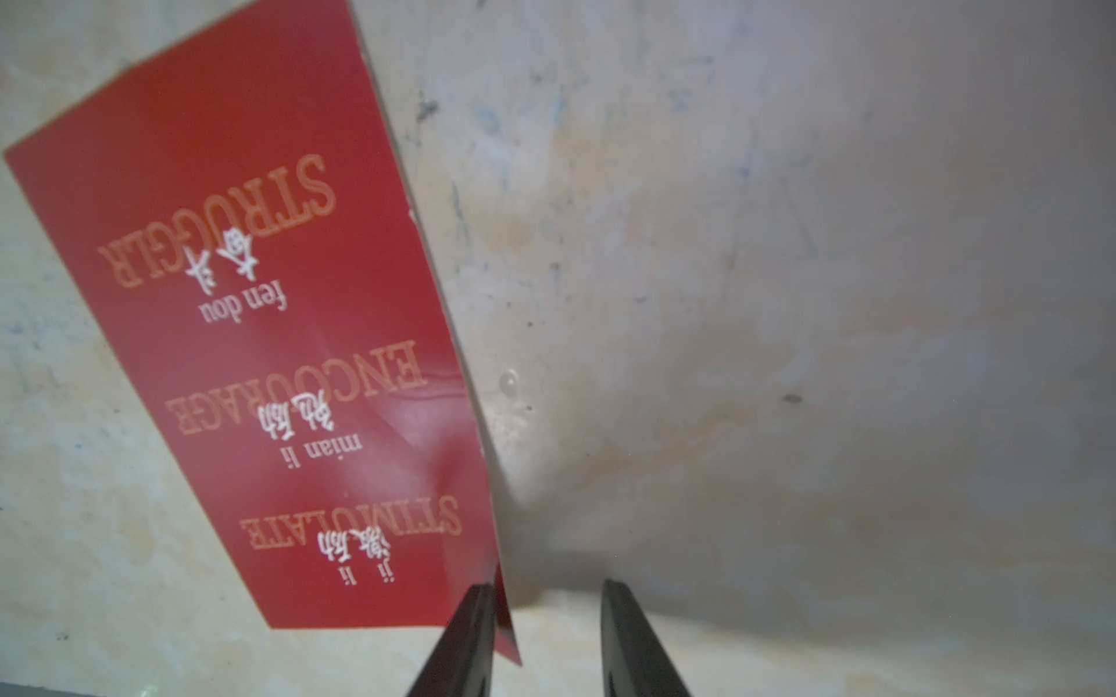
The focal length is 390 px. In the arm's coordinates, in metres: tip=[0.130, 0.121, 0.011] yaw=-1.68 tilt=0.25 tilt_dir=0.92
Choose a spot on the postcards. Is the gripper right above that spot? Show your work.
Postcards: at (290, 362)
Where the gripper would land: (555, 580)
Error right in the image ≈ -0.063 m
Error up in the image ≈ 0.049 m
Image right, in the arm's axes = (cos(yaw), sin(yaw)) = (cos(-1.68), sin(-1.68)) = (-0.109, -0.994)
Image up, in the arm's axes = (-sin(yaw), cos(yaw)) = (0.994, -0.109)
Move = error right × image right + error up × image up = -0.063 × (-0.109, -0.994) + 0.049 × (0.994, -0.109) = (0.056, 0.057) m
New position = tip + move = (0.130, 0.121) + (0.056, 0.057) = (0.186, 0.178) m
Distance to move = √(0.056² + 0.057²) = 0.080 m
Lined up (within 0.02 m)? 0.080 ≥ 0.02, so no
